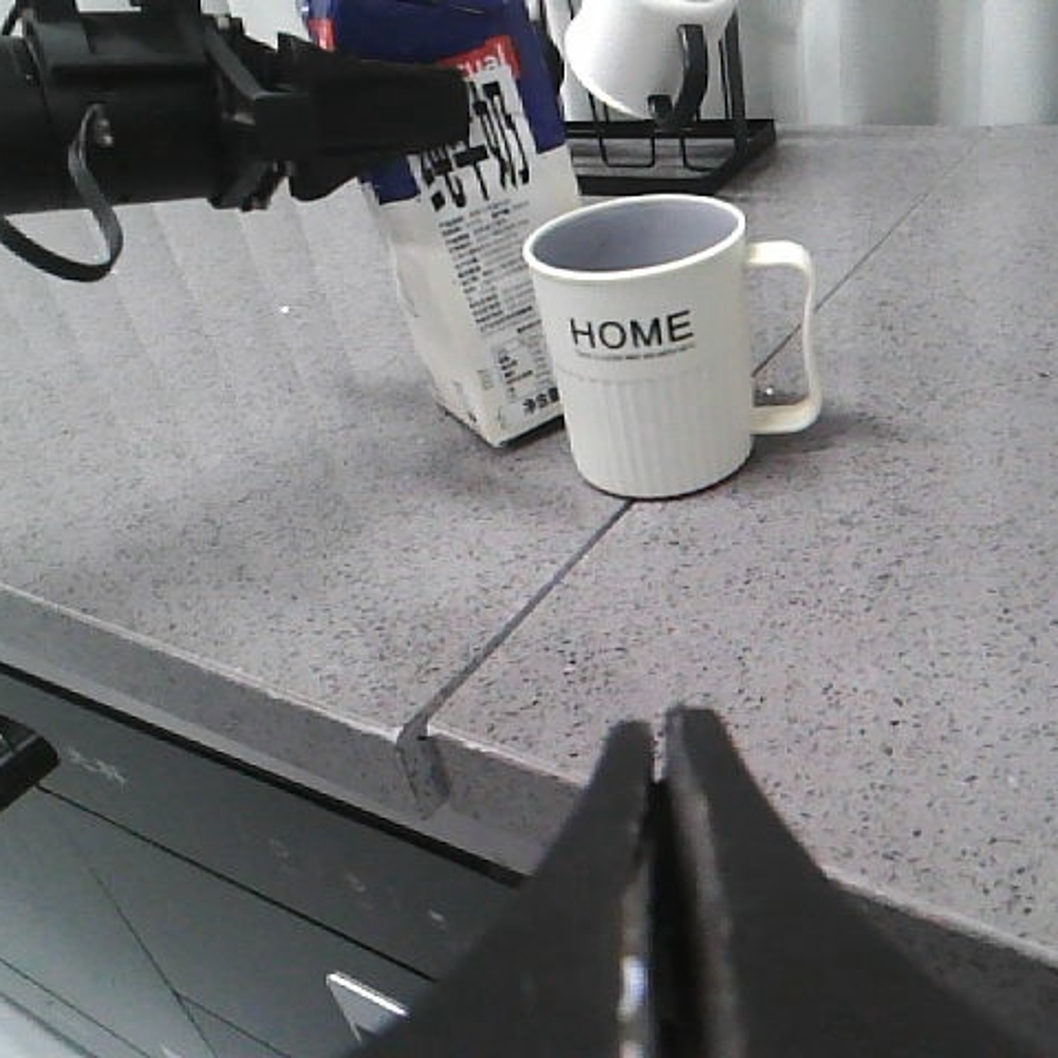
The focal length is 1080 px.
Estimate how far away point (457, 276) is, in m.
0.427
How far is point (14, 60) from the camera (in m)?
0.335
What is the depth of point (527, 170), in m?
0.424
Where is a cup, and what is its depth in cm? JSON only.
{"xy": [640, 276], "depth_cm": 36.3}
